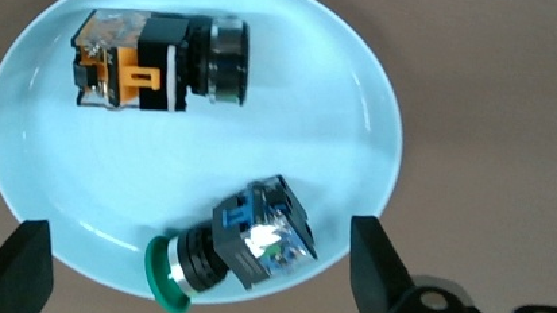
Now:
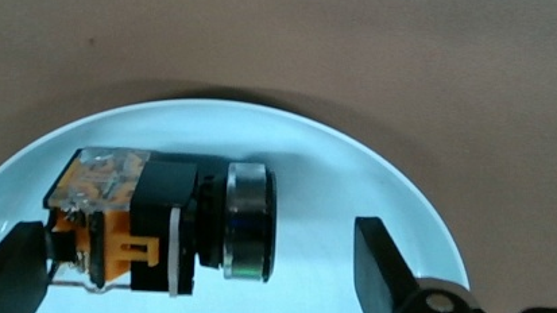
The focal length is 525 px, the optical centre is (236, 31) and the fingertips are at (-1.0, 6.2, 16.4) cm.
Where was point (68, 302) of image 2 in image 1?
[93, 119]
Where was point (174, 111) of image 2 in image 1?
out of view
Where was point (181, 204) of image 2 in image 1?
[176, 42]
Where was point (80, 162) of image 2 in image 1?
[96, 18]
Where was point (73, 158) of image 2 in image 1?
[90, 15]
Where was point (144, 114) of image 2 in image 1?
out of view
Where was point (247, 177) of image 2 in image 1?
[227, 28]
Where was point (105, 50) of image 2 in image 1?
out of view
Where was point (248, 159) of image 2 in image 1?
[228, 16]
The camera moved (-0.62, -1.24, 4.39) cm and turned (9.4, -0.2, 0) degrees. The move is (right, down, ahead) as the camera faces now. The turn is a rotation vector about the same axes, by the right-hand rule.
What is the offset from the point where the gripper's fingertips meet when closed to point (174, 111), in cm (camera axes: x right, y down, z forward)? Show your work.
Same point in image 1: out of view, so can't triangulate
Depth: about 16.4 cm
Right of the camera = (x - centre x) * depth / focal length = (174 - 236) * 16.4 / 525 = -1.9 cm
Down from the camera = (y - centre y) * depth / focal length = (111 - 31) * 16.4 / 525 = 2.5 cm
From the fingertips = (right, down, depth) - fingertips = (-1.9, 2.5, 16.4) - (-1.0, 6.2, 16.4) = (-0.9, -3.7, 0.0) cm
Would the fingertips close on that exact spot? no
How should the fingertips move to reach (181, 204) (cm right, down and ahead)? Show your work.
Same point in image 1: (176, 42)
Lens distortion: small
Corrected for the turn = (176, 42) rotated by (-9.4, 0.2, 0) degrees = (177, 129)
Shift in y = 129 - 204 = -75 px
Pixels from centre = 129 - 31 = 98 px
Depth = (focal length * move down - pixels from centre * move ahead) / shift = (525 * (-1.24) - 98 * 4.39) / (-75) = (-651 - 430.22) / (-75) = -1081.22 / (-75) = 14.4 cm
Right of the camera = (x - centre x) * depth / focal length = (181 - 236) * 14.4 / 525 = -1.5 cm
Down from the camera = (y - centre y) * depth / focal length = (204 - 31) * 14.4 / 525 = 4.7 cm
From the fingertips = (right, down, depth) - fingertips = (-1.5, 4.7, 14.4) - (-1.0, 6.2, 16.4) = (-0.5, -1.5, -2.0) cm
Would the fingertips close on that exact spot? maybe
